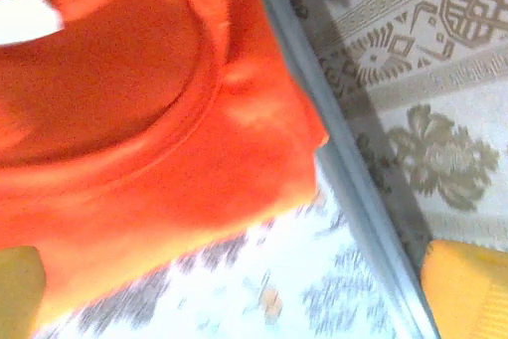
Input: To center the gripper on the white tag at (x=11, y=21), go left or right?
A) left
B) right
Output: A)
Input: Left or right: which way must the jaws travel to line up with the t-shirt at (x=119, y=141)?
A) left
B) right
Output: A)
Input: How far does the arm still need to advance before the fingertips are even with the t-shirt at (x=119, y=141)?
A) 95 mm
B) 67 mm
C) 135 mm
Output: B)
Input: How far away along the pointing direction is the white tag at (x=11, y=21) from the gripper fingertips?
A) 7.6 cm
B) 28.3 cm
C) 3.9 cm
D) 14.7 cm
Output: A)
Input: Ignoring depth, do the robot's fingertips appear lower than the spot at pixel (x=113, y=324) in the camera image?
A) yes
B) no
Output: B)
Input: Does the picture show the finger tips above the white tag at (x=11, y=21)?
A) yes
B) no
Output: B)
